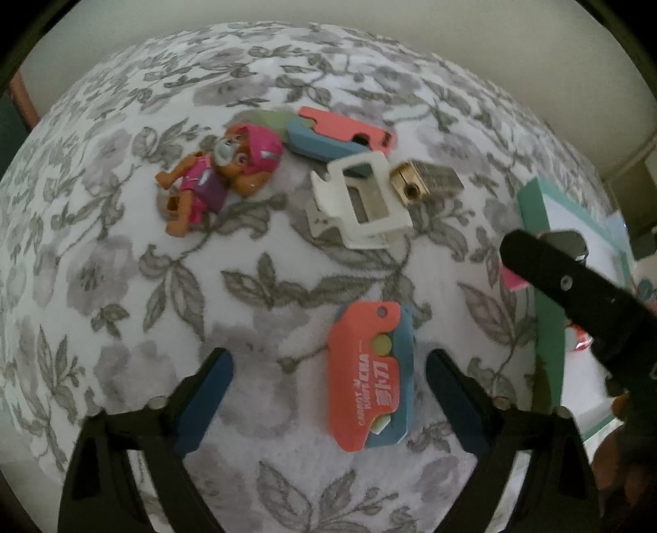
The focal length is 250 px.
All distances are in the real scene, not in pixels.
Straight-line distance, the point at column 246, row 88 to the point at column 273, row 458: 28 cm.
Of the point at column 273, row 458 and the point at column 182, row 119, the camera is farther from the point at column 182, row 119.
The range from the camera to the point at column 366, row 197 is 14 cm.
